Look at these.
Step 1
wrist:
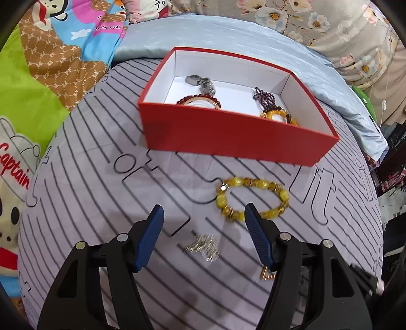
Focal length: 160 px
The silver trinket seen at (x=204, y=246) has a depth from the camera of 12.7 centimeters.
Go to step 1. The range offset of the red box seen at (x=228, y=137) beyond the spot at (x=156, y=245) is 2.6 centimeters.
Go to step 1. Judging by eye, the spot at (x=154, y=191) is 14.7 centimeters from the camera.
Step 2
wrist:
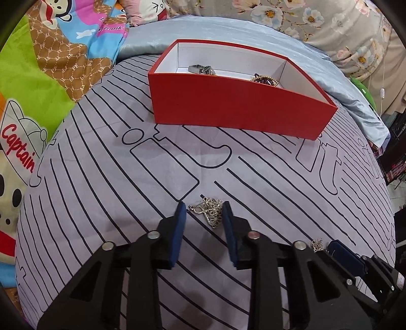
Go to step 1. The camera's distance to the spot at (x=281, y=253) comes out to 6.4 centimeters.
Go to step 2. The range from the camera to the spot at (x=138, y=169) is 14.1 centimeters.
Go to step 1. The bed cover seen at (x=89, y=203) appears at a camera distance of 12.7 centimeters.
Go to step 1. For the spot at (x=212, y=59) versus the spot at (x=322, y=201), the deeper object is the spot at (x=212, y=59).
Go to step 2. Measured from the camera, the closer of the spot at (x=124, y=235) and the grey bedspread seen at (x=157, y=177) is the spot at (x=124, y=235).
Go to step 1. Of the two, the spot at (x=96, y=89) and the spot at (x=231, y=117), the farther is the spot at (x=96, y=89).
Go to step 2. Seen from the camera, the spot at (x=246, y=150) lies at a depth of 16.5 centimeters.
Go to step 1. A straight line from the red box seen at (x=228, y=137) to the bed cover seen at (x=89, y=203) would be 15.9 centimeters long.
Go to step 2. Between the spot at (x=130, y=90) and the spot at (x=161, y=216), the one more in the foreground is the spot at (x=161, y=216).
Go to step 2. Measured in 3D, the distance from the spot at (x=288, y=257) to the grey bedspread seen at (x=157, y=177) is 12.2 centimeters.
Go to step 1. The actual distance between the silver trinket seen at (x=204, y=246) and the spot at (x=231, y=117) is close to 11.5 centimeters.
